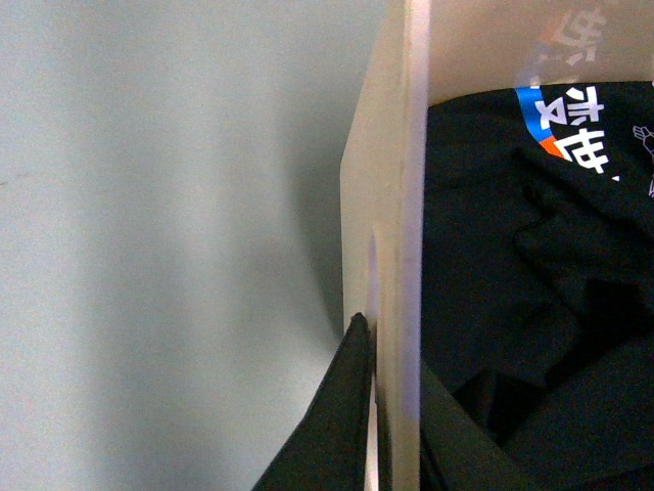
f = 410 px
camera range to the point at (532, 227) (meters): 0.25
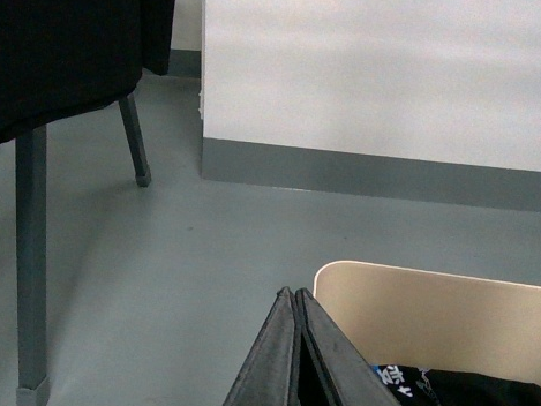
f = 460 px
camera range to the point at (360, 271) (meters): 0.63
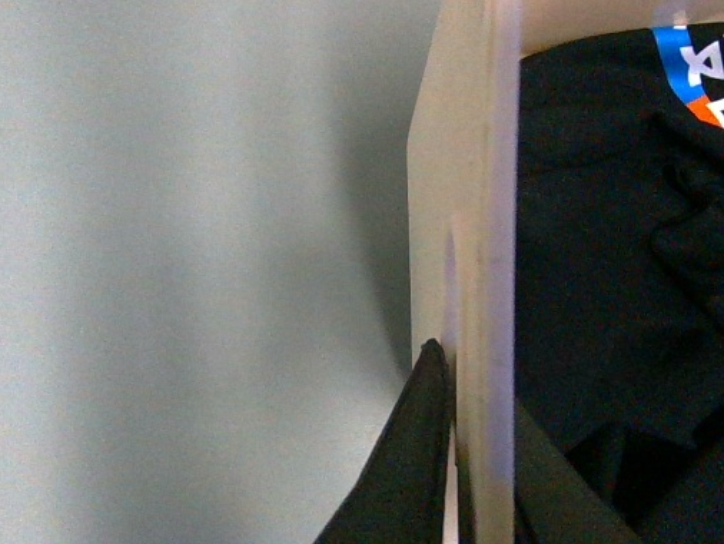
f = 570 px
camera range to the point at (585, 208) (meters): 0.24
